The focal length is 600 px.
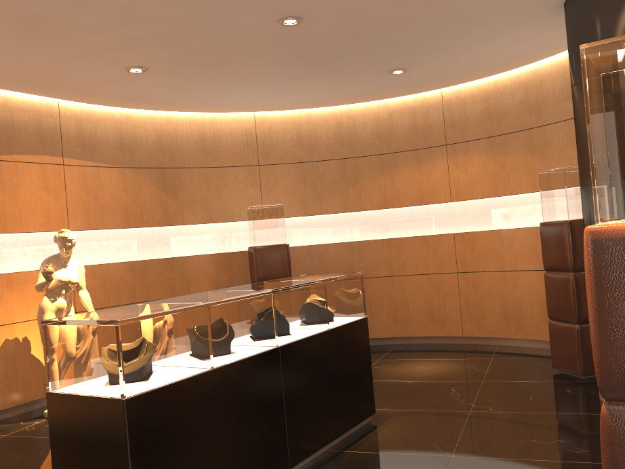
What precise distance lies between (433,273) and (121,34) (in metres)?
4.87

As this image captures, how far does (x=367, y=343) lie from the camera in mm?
4930

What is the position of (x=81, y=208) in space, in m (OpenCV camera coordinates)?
(-2.66, -0.30, 6.96)

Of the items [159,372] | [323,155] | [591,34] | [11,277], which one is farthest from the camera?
[323,155]

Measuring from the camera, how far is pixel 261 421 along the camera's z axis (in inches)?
145

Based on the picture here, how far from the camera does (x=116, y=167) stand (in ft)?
24.1

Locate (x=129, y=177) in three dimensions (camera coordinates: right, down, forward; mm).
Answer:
(-2251, -702, 7464)

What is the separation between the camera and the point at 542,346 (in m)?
7.10

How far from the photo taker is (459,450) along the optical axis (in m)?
4.10

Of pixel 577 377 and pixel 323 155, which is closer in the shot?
pixel 577 377

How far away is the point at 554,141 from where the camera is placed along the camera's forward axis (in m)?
6.73

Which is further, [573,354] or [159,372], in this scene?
[573,354]

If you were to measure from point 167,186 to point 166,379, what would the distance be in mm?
4997

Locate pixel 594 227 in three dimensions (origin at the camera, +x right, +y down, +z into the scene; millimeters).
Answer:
(774, -19, 1630)

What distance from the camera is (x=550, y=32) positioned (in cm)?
574

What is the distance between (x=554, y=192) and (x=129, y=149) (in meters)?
4.96

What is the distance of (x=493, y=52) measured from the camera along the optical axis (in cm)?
625

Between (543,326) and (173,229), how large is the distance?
15.4ft

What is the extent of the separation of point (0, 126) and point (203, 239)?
2735mm

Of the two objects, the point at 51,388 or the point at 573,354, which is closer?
the point at 51,388

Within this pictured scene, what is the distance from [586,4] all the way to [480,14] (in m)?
0.83

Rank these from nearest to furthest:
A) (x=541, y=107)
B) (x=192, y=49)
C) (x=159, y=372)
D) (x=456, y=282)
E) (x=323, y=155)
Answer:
(x=159, y=372)
(x=192, y=49)
(x=541, y=107)
(x=456, y=282)
(x=323, y=155)

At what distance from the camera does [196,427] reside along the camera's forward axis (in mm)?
3227
